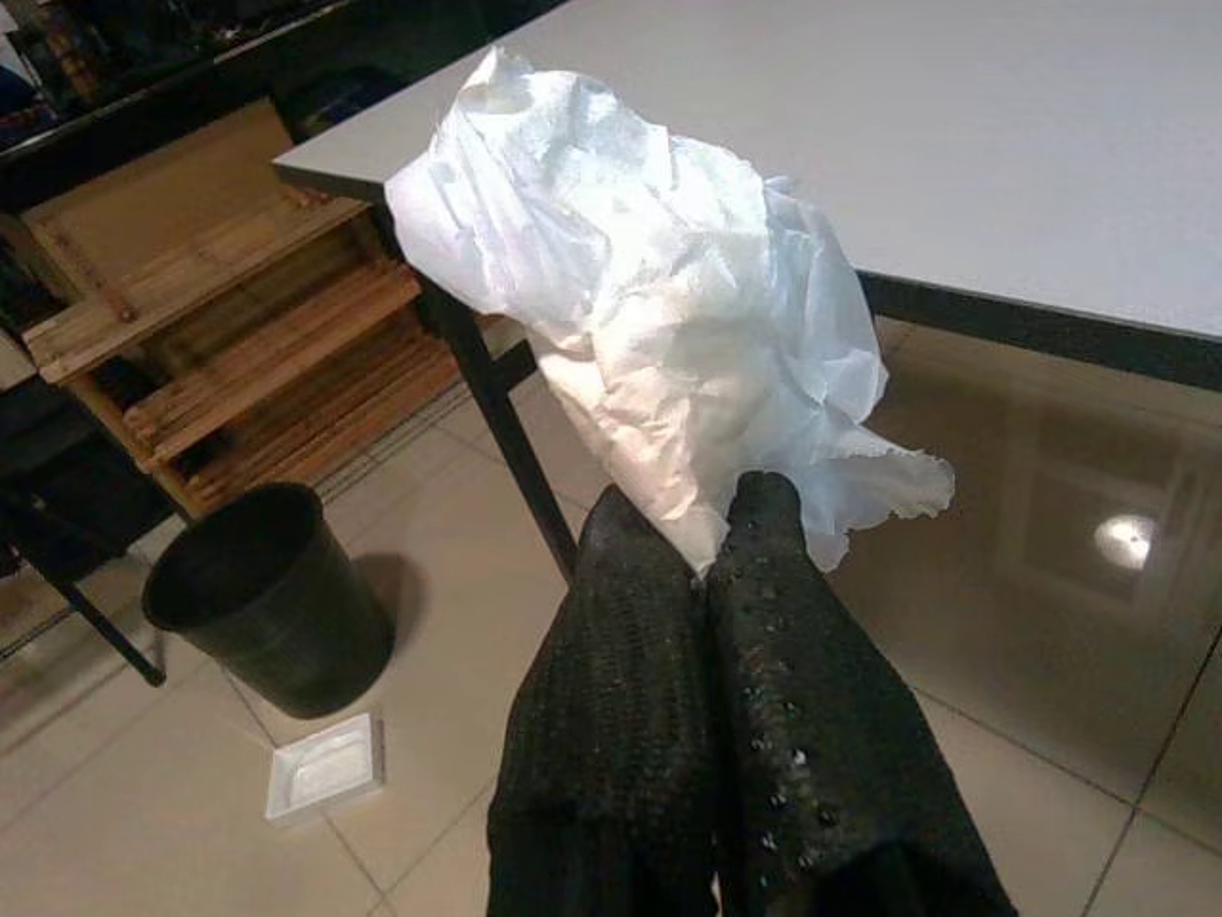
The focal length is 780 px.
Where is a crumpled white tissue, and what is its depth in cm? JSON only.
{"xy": [648, 327], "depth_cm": 8.0}
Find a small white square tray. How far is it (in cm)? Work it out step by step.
Pixel: (327, 767)
Edge pixels: (269, 783), (381, 746)
Size in pixels = sqrt((381 - 269)**2 + (783 - 746)**2) = 118 px
Real size ~ 15.4 cm
Depth = focal length * real size / size in pixels = 780 * 15.4 / 118 = 101.8 cm
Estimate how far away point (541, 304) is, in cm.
8.4
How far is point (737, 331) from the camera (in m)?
0.082
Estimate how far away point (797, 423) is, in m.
0.092
